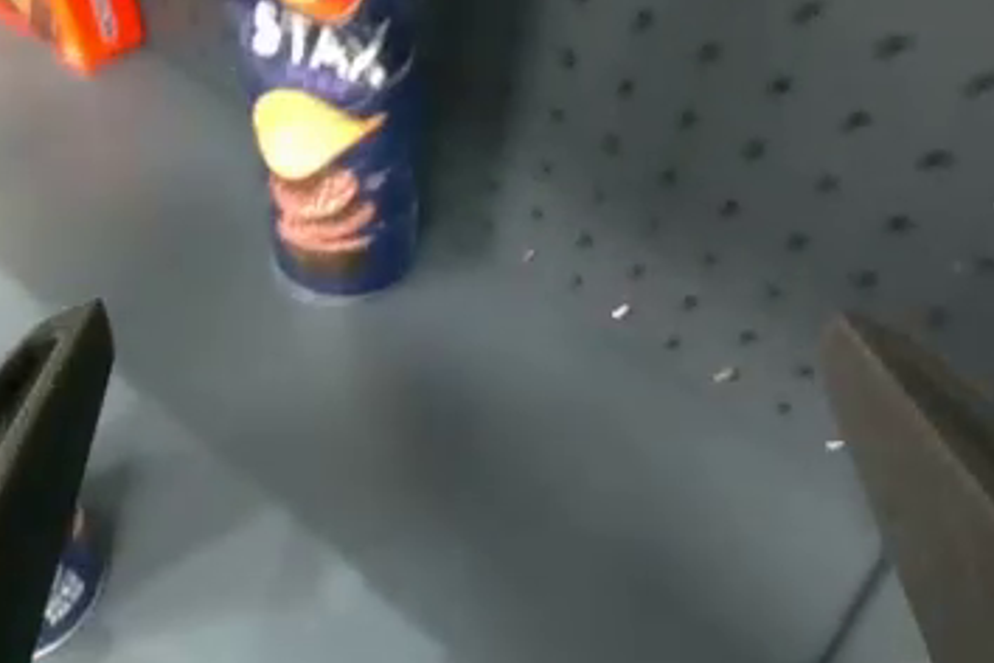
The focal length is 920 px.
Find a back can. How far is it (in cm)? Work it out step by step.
Pixel: (327, 82)
Edge pixels: (248, 81), (416, 62)
Size in the image = sqrt((416 - 248)^2 + (81 - 62)^2) = 169 px
Physical size ≈ 5.9 cm
Depth = focal length * physical size / size in the image = 920 * 5.9 / 169 = 32.1 cm
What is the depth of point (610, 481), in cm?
35.9
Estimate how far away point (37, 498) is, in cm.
9.6
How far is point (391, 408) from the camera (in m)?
0.384
